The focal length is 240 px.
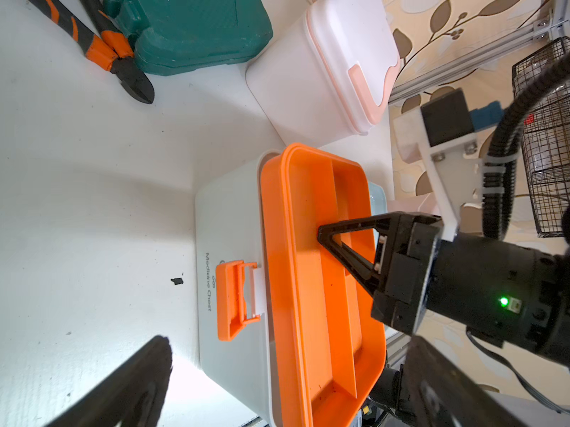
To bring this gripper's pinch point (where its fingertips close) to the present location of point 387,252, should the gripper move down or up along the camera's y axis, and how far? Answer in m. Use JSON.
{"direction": "up", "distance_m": 0.022}

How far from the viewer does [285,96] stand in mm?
336

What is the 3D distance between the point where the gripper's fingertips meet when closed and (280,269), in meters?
0.08

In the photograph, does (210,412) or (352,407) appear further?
(210,412)

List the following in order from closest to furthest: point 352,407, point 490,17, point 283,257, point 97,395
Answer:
point 97,395 < point 283,257 < point 352,407 < point 490,17

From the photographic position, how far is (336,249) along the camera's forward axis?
0.23m

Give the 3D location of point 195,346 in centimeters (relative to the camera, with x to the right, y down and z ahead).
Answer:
(-9.9, 13.8, 26.6)

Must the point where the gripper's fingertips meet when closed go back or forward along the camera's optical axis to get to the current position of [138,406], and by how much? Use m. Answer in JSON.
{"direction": "back", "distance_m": 0.017}

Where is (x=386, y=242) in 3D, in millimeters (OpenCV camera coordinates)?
(79, 21, 185)

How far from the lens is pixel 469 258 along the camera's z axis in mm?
157

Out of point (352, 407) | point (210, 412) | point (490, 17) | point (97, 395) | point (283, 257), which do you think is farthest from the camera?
point (490, 17)

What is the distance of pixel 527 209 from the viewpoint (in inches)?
22.88

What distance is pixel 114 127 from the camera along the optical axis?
0.769 ft

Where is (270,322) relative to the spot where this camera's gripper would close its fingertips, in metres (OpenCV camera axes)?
(-0.013, 0.028, 0.087)

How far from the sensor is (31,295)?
185mm

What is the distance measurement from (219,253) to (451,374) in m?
0.20

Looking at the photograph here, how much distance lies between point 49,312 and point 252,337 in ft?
0.53

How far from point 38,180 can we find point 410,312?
11.61 inches

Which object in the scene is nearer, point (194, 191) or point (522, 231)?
point (194, 191)

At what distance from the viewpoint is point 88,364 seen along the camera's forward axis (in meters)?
0.20

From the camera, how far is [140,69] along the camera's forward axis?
0.807 feet

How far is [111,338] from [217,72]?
12.26 inches

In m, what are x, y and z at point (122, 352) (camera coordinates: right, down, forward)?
(-0.148, 0.119, 0.220)

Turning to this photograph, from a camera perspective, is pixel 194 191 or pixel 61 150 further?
pixel 194 191

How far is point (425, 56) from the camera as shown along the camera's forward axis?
69.2 cm

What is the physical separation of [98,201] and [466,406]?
27.4cm

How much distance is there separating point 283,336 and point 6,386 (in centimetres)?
19.8
